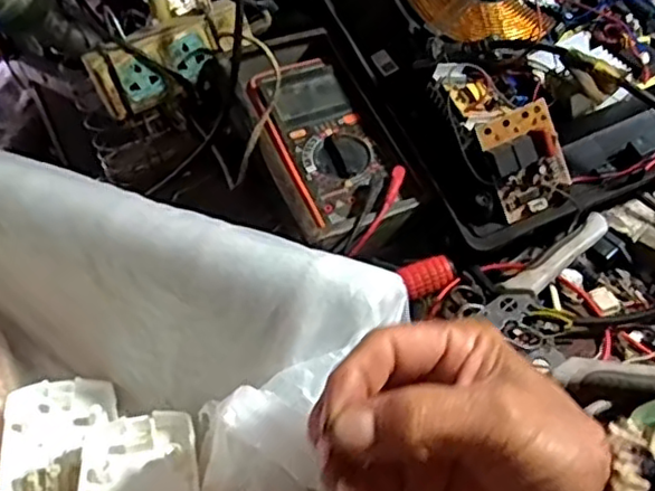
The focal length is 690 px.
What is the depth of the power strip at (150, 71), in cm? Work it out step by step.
Edge pixels: (96, 92), (215, 44)
Physical size ≈ 10.6 cm
Size in pixels = √((215 - 96)² + (92 - 44)²) = 128 px
Depth = focal length · physical size / size in pixels = 690 · 10.6 / 128 = 57.1 cm
